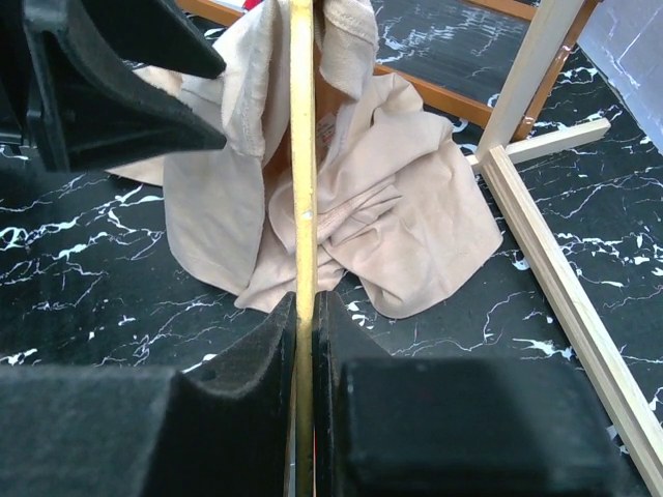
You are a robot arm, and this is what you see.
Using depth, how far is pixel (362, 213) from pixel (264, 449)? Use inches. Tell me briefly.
They're about 11.8 inches apart.
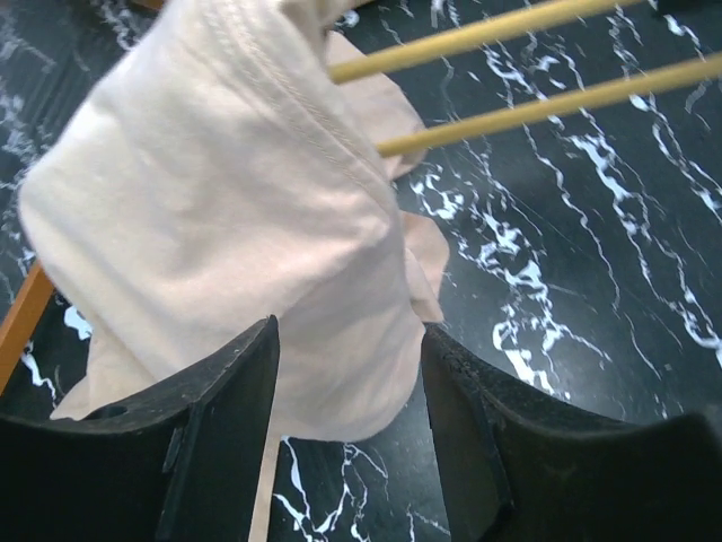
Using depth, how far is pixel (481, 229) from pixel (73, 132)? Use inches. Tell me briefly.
They're about 11.2 inches apart.
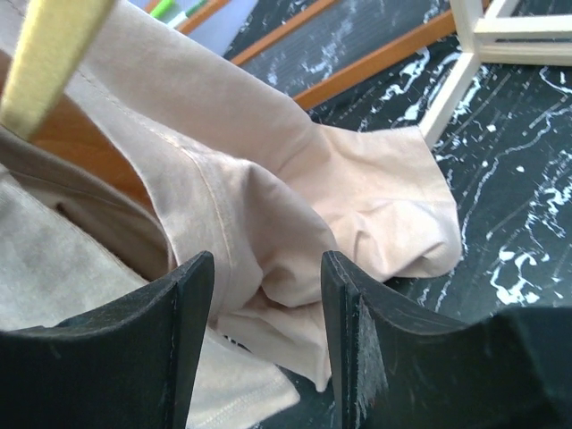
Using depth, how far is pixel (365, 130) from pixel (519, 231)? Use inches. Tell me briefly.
They're about 7.4 inches apart.
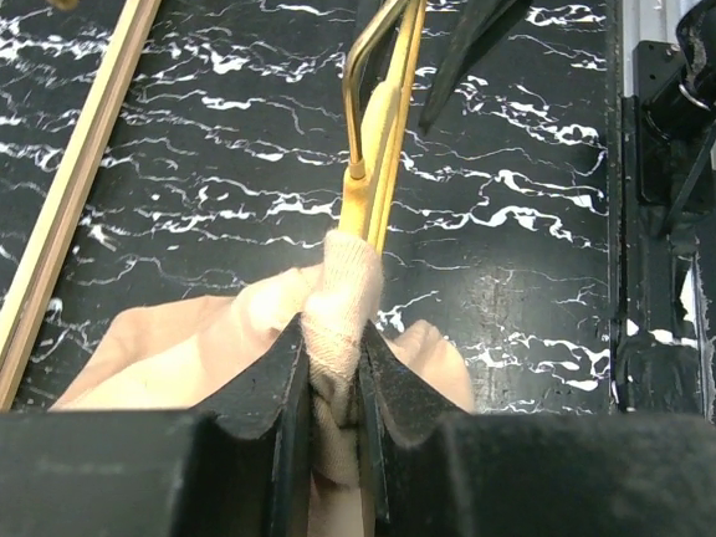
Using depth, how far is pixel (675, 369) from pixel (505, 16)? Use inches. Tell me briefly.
They're about 14.5 inches apart.
